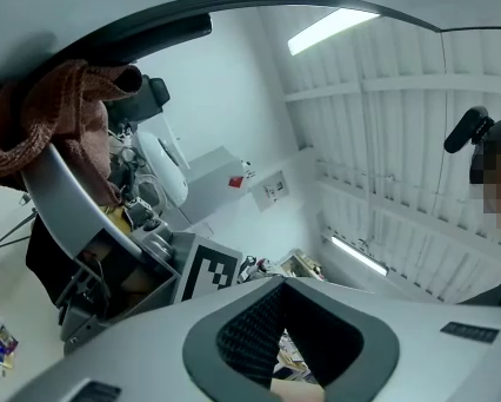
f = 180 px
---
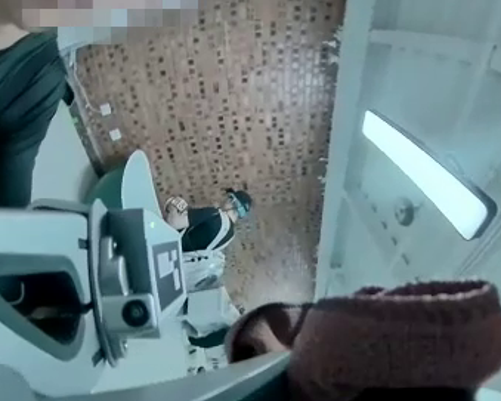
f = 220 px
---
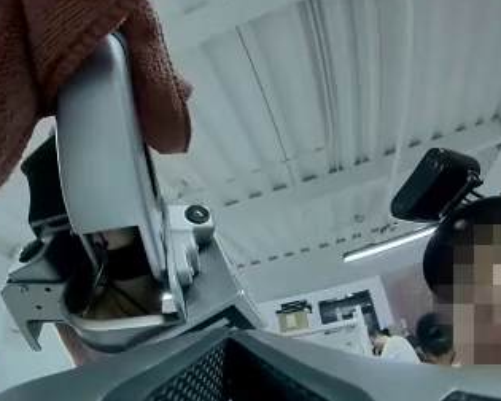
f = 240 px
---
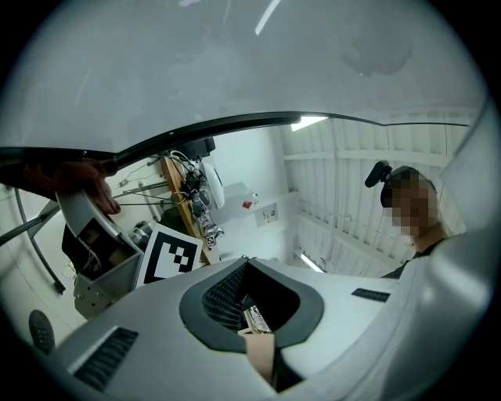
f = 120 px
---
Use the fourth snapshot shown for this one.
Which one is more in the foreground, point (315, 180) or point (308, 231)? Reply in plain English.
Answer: From the camera's viewpoint, the closer of point (315, 180) and point (308, 231) is point (315, 180).
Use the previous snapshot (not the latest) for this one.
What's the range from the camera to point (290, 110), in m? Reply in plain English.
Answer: The distance from the camera to point (290, 110) is 1.5 metres.
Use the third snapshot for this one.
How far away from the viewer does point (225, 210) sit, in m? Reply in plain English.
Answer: From the lens, point (225, 210) is about 2.2 metres away.
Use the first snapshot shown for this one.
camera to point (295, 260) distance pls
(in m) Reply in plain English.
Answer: Measured from the camera, point (295, 260) is 3.6 metres away.
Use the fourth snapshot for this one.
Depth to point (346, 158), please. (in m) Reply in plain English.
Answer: The z-distance from the camera to point (346, 158) is 1.5 metres.
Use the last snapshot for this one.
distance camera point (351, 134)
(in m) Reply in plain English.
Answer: Measured from the camera, point (351, 134) is 1.3 metres away.
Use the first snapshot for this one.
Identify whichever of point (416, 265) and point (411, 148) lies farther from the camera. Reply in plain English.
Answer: Between point (416, 265) and point (411, 148), the greater distance from the camera belongs to point (416, 265).
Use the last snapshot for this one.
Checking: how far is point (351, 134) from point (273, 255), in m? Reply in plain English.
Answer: As the crow flies, point (351, 134) to point (273, 255) is 3.5 metres.
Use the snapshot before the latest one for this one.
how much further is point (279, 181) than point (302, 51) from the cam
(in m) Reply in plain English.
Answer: Seen from the camera, point (279, 181) lies further off than point (302, 51) by about 0.9 metres.
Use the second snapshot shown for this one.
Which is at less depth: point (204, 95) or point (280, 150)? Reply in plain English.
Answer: Of point (204, 95) and point (280, 150), the lower depth value goes to point (204, 95).
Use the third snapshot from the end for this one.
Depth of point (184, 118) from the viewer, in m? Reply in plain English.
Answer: From the lens, point (184, 118) is about 2.1 metres away.
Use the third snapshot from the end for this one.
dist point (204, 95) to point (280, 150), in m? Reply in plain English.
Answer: Measured in 3D, the distance from point (204, 95) to point (280, 150) is 0.9 metres.
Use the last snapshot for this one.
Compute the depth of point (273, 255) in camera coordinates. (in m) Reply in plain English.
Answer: The image puts point (273, 255) at a depth of 3.4 metres.
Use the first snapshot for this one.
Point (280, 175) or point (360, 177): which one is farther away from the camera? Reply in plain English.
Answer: Between point (280, 175) and point (360, 177), the one lying at greater depth is point (280, 175).
